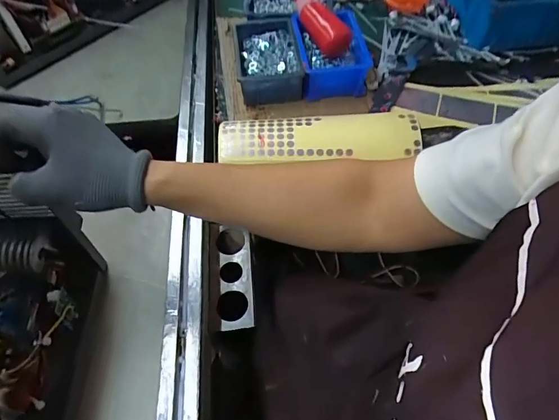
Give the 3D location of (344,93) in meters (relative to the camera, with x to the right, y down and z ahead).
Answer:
(0.097, -0.174, 0.601)

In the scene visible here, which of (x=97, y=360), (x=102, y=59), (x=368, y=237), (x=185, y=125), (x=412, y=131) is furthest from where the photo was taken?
(x=102, y=59)

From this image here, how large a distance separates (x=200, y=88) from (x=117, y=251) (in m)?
0.300

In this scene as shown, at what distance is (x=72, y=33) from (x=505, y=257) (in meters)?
0.834

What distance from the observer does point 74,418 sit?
1.356 ft

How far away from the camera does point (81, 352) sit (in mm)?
447

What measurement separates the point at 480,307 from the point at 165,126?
51.6 cm

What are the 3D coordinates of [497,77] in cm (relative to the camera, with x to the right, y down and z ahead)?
(34.9, -21.2, 64.4)

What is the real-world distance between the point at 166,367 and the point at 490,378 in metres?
0.320

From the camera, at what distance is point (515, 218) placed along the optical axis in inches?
9.96

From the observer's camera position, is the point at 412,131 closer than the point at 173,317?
No

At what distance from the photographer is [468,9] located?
2.321 feet

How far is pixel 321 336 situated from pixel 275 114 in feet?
1.047

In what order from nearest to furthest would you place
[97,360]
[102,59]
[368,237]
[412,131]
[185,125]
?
[368,237]
[97,360]
[412,131]
[185,125]
[102,59]

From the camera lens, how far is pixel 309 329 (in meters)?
0.552

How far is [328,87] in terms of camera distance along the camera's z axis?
0.588 m

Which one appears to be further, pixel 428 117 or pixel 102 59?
pixel 102 59

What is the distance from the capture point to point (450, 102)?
0.614 meters

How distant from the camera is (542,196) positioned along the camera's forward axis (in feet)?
0.764

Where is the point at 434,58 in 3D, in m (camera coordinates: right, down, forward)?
(0.261, -0.255, 0.677)

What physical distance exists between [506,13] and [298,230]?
0.555m

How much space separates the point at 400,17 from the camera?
2.453 ft

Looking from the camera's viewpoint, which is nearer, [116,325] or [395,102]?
[116,325]
